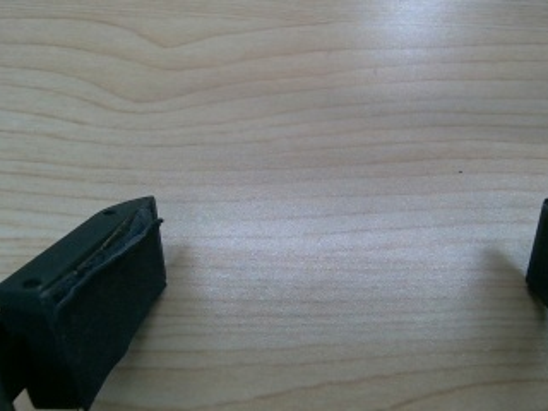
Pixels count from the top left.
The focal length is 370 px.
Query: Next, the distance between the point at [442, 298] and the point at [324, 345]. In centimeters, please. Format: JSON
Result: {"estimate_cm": 3.2}
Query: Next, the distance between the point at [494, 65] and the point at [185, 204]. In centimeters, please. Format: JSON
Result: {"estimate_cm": 11.0}
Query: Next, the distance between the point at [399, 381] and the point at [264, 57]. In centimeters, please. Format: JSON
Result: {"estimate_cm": 10.7}
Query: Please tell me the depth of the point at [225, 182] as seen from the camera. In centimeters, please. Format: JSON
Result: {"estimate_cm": 11.0}
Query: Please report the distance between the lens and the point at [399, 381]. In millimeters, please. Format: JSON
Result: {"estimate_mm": 85}
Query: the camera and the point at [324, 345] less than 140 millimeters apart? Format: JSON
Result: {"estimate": true}
